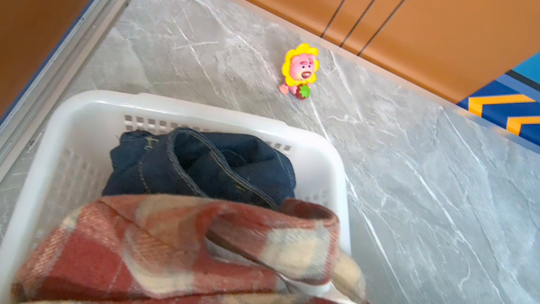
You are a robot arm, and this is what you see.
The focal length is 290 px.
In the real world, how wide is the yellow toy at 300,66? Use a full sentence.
The yellow toy at 300,66 measures 1.9 in across.
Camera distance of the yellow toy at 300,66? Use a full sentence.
In this image, the depth of the yellow toy at 300,66 is roughly 15.4 in.
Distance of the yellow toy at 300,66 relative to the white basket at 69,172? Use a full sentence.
The white basket at 69,172 and the yellow toy at 300,66 sit about 11.4 in from each other.
